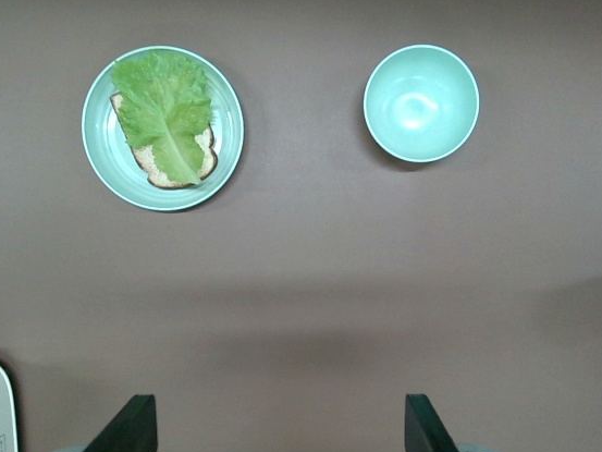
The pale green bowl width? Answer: 13.7 cm.
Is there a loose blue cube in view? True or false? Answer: False.
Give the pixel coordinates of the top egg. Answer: I don't see any top egg in this image.
